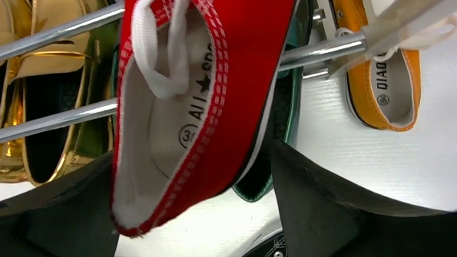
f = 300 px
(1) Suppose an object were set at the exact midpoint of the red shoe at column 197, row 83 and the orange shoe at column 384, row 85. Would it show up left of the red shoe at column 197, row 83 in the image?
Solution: No
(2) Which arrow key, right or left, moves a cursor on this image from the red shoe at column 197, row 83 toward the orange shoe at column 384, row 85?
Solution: Right
